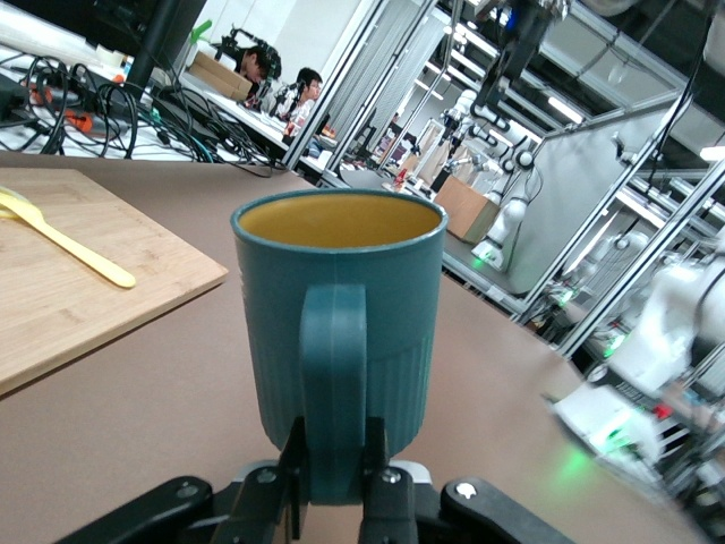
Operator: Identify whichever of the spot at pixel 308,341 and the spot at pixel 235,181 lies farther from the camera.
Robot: The spot at pixel 235,181 is deeper.
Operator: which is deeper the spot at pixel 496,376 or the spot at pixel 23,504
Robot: My answer is the spot at pixel 496,376.
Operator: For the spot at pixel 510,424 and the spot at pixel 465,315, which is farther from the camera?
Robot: The spot at pixel 465,315 is the more distant one.
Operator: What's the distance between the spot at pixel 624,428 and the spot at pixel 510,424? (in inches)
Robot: Approximately 10.5 inches.
